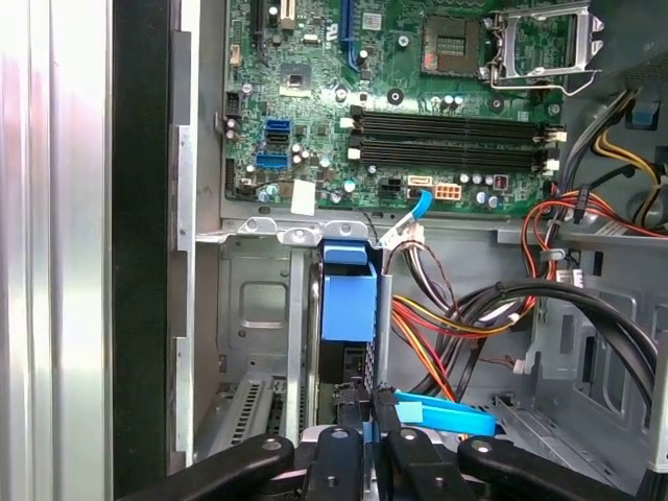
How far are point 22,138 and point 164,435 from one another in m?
0.274

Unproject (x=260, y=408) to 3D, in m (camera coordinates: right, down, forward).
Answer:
(-0.047, 0.098, 0.264)

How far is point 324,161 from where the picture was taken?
0.964 feet

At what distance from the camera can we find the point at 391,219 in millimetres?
314

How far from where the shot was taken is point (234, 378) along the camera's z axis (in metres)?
0.320

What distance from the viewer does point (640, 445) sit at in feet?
0.735

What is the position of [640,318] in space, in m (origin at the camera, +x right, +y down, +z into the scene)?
(0.169, 0.035, 0.226)

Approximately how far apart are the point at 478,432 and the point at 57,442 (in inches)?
12.75

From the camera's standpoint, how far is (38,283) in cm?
31.0

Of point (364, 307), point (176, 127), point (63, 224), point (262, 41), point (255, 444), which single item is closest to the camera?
point (255, 444)

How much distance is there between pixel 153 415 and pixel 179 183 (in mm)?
84

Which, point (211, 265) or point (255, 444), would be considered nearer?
point (255, 444)

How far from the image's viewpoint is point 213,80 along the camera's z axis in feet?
0.853

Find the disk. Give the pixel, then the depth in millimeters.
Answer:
(347,299), 166 millimeters

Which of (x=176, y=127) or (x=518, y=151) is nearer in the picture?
(x=176, y=127)

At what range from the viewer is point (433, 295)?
291 millimetres

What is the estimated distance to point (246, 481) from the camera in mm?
96
